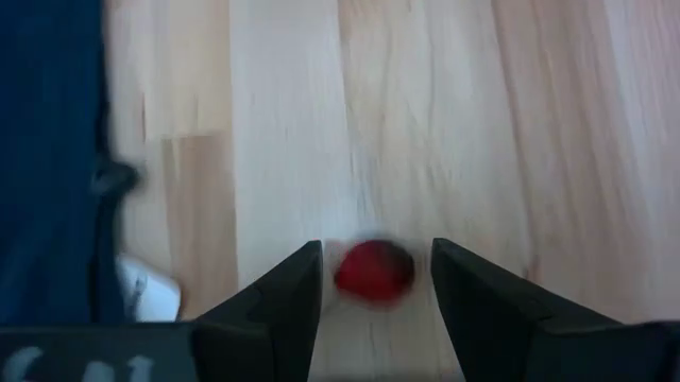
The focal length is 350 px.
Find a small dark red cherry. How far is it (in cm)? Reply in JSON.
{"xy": [374, 270], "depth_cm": 10.1}
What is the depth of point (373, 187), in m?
0.116
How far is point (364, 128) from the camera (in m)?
0.119
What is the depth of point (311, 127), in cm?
12.3
